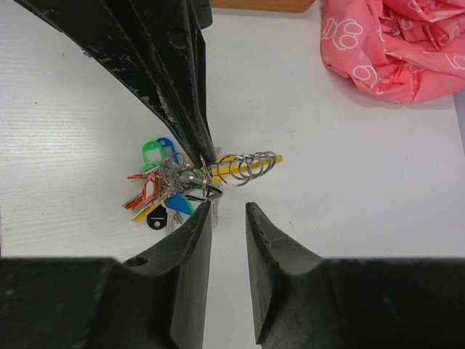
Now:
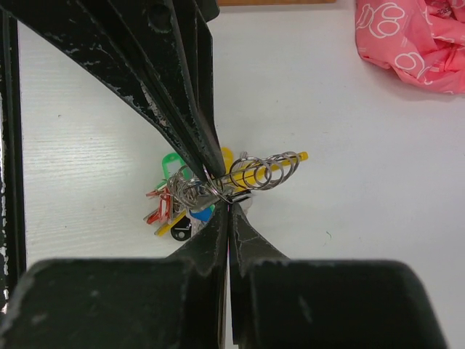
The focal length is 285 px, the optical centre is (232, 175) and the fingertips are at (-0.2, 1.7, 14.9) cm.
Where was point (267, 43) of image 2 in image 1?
[243, 45]
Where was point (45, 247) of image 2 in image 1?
[20, 233]
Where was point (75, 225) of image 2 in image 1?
[52, 212]
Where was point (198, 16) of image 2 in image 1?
[197, 27]
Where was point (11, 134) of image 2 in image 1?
out of view
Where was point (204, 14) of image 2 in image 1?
[201, 24]
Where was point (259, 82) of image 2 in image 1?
[233, 82]
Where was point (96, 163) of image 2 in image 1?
[74, 152]
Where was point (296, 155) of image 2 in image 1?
[275, 156]
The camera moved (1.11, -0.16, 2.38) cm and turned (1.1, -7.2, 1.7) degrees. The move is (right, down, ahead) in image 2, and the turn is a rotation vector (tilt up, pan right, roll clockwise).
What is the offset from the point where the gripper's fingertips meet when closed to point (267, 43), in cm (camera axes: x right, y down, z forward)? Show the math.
Match in image 1: (243, 45)
Lens distortion: small
With the camera's turn undone = (243, 45) rotated by (-1.1, 7.2, -1.7) degrees = (275, 49)
Shift in x = 275 − 267 = 8 px, too small to triangulate
Depth by eye ≈ 34.6 cm
Right of the camera ≈ 4.3 cm
Down from the camera ≈ -16.2 cm
Offset = (right, down, depth) − fingertips = (4.3, -16.2, 34.6) − (-0.2, 1.7, 14.9) = (4.5, -17.9, 19.7) cm
If I closed now, would that point be between the fingertips? no
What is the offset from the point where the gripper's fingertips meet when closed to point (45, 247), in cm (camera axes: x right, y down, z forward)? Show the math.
Match in image 1: (20, 233)
Lens distortion: small
With the camera's turn undone = (20, 233) rotated by (-1.1, 7.2, -1.7) degrees = (72, 239)
Shift in x = 72 − 45 = 27 px
Pixels from centre = 72 − 232 = -160 px
Depth = (focal length × move right − pixels from centre × move ahead) / shift = (285 × 1.11 − (-160) × 2.38) / 27 = (316.35 − (-380.8)) / 27 = 697.15 / 27 = 25.8 cm
Right of the camera ≈ -17.2 cm
Down from the camera ≈ 6.6 cm
Offset = (right, down, depth) − fingertips = (-17.2, 6.6, 25.8) − (-0.2, 1.7, 14.9) = (-17.0, 4.9, 10.9) cm
If I closed now, would that point be between the fingertips? no
